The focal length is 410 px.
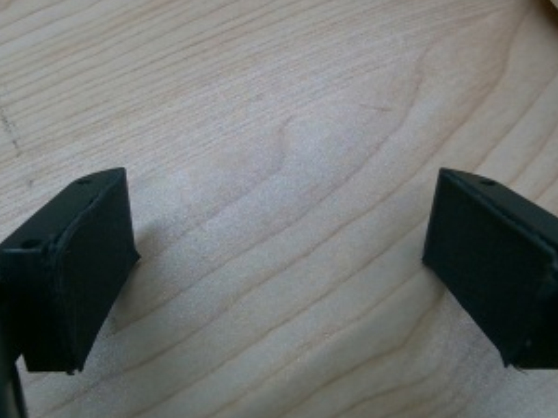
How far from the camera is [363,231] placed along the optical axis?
0.354ft

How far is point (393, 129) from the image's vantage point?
122 mm

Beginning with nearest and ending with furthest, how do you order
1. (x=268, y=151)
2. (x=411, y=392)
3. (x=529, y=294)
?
(x=529, y=294)
(x=411, y=392)
(x=268, y=151)

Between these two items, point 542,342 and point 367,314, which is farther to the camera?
point 367,314

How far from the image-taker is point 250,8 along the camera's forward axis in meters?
0.14

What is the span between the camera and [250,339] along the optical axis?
9.5cm

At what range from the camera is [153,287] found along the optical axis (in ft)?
0.32

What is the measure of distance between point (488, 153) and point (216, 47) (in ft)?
0.29

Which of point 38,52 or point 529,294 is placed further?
point 38,52

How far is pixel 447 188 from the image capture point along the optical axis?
90mm

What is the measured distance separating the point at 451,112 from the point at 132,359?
11.3 cm

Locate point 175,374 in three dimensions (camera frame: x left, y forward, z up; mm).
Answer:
(24, 91, -38)

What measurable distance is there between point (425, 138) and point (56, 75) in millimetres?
115

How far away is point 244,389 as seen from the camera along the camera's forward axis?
0.296 ft

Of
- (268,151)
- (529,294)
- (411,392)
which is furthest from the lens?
(268,151)

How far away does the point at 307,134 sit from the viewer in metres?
0.12

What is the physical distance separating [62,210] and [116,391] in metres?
0.04

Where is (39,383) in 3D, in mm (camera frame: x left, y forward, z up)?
(54, 88, -40)

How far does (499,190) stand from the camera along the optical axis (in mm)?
85

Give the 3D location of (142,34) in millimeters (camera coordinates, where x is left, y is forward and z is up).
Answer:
(45, 131, 58)

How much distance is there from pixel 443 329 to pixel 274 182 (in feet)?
0.18

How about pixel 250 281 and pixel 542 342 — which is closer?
pixel 542 342

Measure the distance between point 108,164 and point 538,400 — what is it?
12.2 cm
